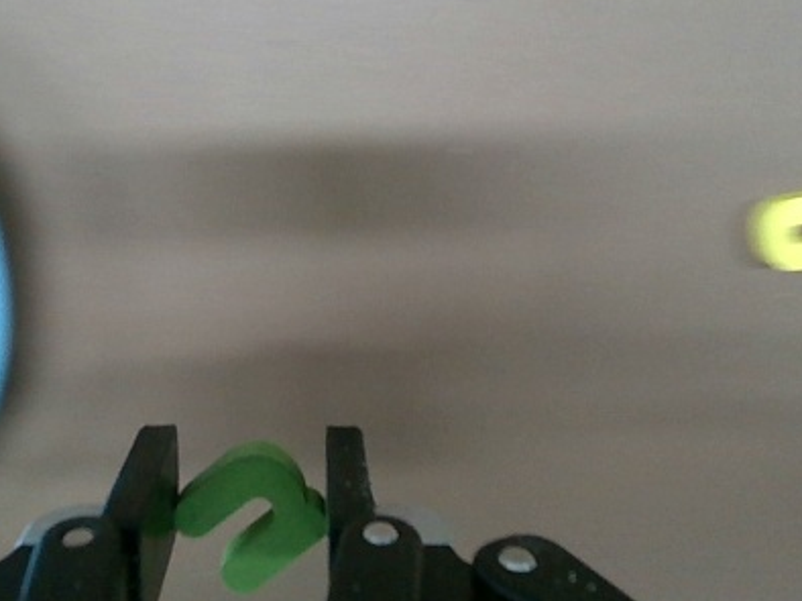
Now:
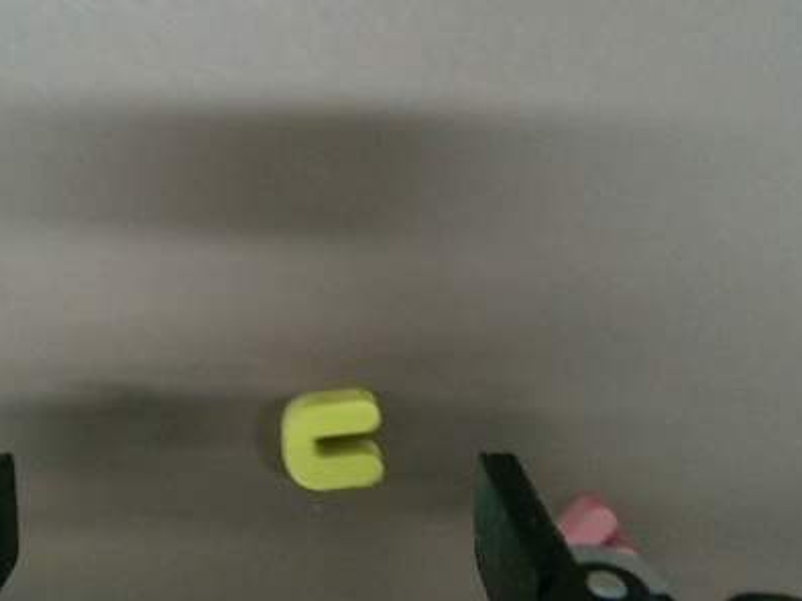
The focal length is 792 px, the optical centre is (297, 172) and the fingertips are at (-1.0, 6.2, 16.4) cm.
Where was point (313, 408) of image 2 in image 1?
[782, 203]
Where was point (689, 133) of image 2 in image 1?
out of view
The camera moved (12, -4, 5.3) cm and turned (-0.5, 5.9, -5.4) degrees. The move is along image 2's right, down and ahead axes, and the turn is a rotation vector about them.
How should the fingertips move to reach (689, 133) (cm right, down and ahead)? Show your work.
Same point in image 1: out of view, so can't triangulate
Estimated depth ≈ 19.5 cm
Right of the camera = (x - centre x) × depth / focal length = (689 - 297) × 19.5 / 792 = 9.7 cm
Down from the camera = (y - centre y) × depth / focal length = (133 - 172) × 19.5 / 792 = -1.0 cm
From the fingertips = (right, down, depth) - fingertips = (9.7, -1.0, 19.5) - (-1.0, 6.2, 16.4) = (10.7, -7.2, 3.1) cm
Between the fingers? no
